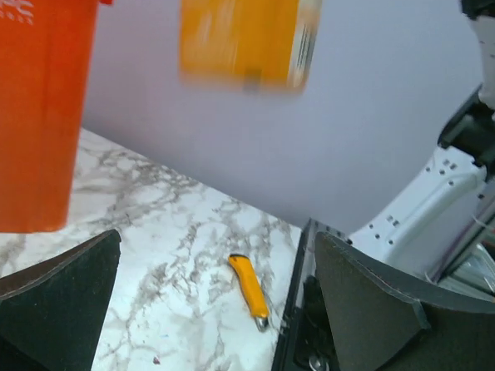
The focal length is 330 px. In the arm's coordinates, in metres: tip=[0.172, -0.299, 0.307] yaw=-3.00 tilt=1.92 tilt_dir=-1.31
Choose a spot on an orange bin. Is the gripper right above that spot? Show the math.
Orange bin: at (27, 42)
Where the gripper would land: below the picture
Gap right in the picture: about -0.223 m
Gap up in the picture: about 0.262 m
Picture right, in the arm's axes = (cos(yaw), sin(yaw)) = (cos(-3.00), sin(-3.00)) = (-0.990, -0.141)
Picture up, in the arm's axes = (-sin(yaw), cos(yaw)) = (0.141, -0.990)
Move = gap right * picture right + gap up * picture up = -0.223 * (-0.990, -0.141) + 0.262 * (0.141, -0.990) = (0.258, -0.228) m
Goal = tip + move = (0.172, -0.299) + (0.258, -0.228) = (0.430, -0.527) m
Length of the move = sqrt(0.258^2 + (-0.228)^2) = 0.344 m
Lined up (within 0.02 m)? 0.344 >= 0.02, so no
